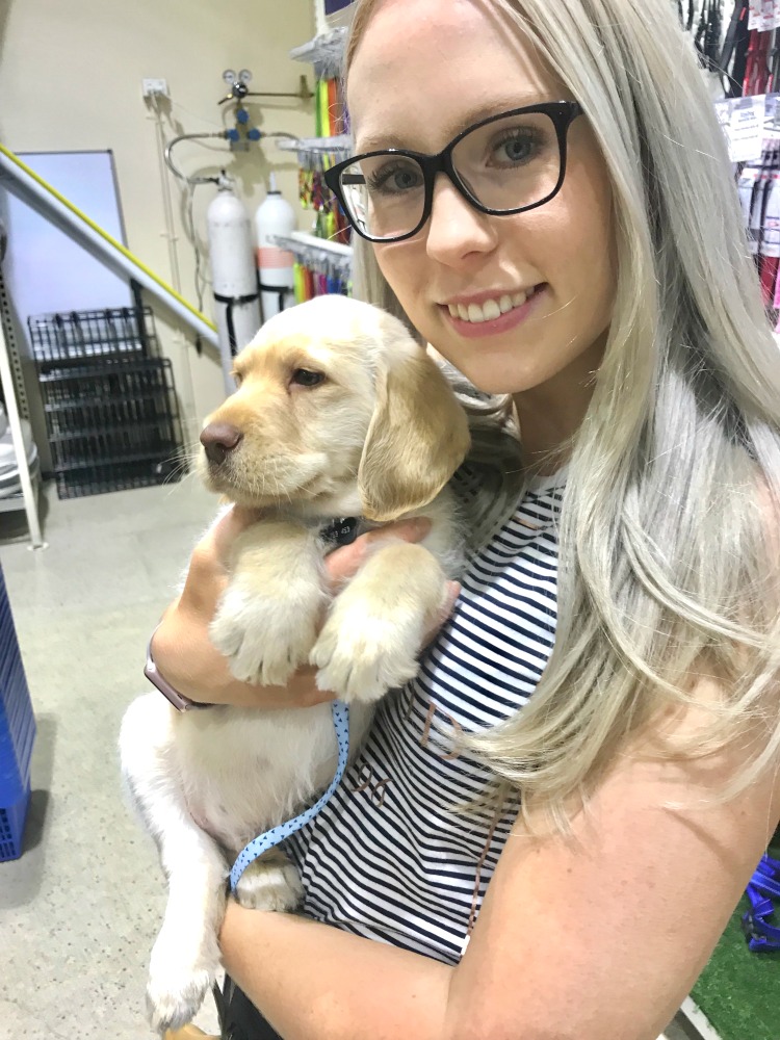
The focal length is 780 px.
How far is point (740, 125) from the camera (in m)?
1.426
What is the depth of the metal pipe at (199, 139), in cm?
390.6
